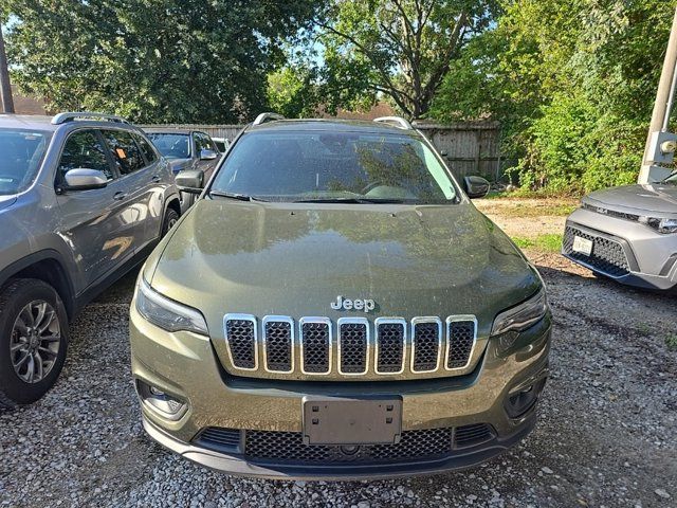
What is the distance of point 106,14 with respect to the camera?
1589 cm

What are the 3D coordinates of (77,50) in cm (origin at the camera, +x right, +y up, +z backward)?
(-900, 703, -1631)

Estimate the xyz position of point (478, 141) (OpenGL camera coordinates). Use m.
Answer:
(4.47, 3.59, -15.06)

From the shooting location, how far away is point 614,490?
2328 mm

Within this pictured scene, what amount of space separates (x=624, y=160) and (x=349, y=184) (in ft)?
27.7

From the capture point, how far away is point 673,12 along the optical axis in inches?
313

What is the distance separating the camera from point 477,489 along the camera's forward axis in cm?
232

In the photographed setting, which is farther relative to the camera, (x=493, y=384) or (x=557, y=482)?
(x=557, y=482)

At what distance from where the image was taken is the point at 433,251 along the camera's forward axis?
7.62 ft

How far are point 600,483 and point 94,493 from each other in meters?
2.47

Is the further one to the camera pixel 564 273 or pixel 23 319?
pixel 564 273

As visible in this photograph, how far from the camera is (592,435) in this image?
2756 mm

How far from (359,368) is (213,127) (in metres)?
15.0

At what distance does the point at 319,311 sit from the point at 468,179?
2.25 metres

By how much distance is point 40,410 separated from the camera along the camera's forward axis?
2.86 m

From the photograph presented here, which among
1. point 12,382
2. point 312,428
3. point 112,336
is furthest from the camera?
point 112,336

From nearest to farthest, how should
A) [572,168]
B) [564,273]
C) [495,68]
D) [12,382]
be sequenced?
[12,382] → [564,273] → [572,168] → [495,68]

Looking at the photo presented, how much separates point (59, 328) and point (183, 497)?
5.24 feet

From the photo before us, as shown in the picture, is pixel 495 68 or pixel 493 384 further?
pixel 495 68

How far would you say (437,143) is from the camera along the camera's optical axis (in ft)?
49.9

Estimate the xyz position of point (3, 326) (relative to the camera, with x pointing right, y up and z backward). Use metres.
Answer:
(-1.90, -0.41, -2.68)

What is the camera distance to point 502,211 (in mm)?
9867

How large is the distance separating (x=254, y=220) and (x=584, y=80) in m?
9.17
